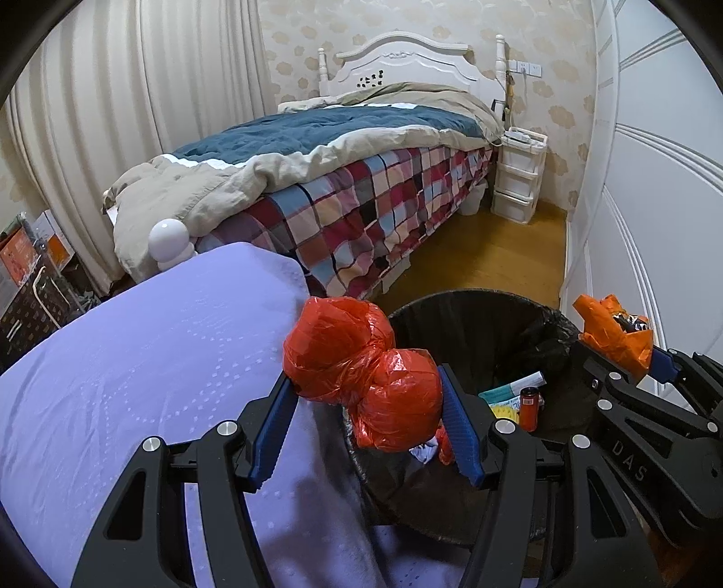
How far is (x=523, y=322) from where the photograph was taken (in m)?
0.294

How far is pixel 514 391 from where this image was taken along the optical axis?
299mm

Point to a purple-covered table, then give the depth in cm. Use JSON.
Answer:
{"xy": [135, 362], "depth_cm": 17.3}

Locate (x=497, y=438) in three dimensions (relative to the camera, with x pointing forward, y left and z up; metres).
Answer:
(0.067, -0.038, -0.039)

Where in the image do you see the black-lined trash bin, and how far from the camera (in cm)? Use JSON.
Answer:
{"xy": [470, 308], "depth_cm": 30.8}

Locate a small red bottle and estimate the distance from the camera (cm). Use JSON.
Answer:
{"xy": [528, 402], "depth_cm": 25.7}

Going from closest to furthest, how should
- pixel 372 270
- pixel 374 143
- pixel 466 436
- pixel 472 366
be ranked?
pixel 466 436 < pixel 472 366 < pixel 374 143 < pixel 372 270

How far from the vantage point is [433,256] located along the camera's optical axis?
1297 millimetres

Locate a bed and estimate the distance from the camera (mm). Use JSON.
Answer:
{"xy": [353, 180], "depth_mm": 572}

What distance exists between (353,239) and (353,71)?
6.738ft

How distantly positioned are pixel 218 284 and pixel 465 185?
1227mm

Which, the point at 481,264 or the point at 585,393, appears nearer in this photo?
the point at 585,393

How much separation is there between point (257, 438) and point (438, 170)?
3.318 ft

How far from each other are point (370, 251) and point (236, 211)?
0.384 metres

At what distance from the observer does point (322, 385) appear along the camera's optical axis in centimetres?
10.2

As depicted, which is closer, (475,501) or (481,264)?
(475,501)

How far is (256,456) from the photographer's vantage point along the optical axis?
6.3cm

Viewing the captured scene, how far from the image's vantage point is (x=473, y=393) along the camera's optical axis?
0.333 m

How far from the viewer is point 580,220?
1158mm

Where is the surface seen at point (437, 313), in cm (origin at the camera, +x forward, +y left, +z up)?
(30.6, -8.2, -1.0)

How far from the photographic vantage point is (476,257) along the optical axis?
4.195 ft

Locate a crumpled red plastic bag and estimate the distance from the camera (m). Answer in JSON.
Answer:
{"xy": [361, 367], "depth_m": 0.102}
